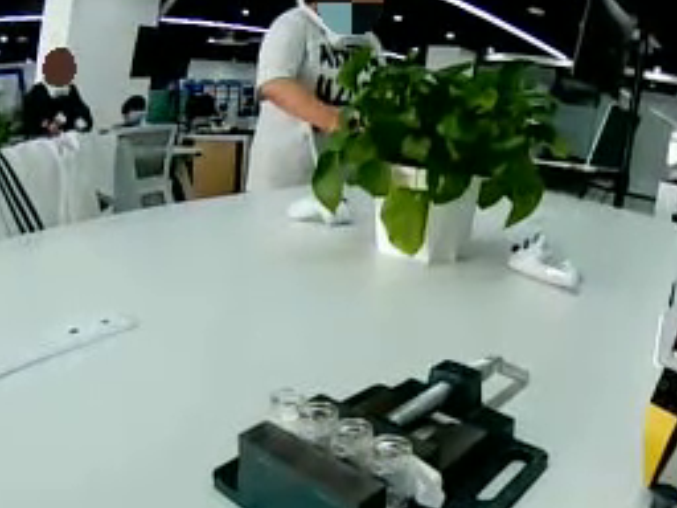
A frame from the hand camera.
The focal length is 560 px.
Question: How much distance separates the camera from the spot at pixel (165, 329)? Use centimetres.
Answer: 51 centimeters

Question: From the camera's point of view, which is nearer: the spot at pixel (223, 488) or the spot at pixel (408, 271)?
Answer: The spot at pixel (223, 488)

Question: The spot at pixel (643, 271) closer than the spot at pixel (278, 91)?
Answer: Yes

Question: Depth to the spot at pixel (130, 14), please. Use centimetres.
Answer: 522 centimeters

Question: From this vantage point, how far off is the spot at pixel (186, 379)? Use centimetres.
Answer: 41 centimeters

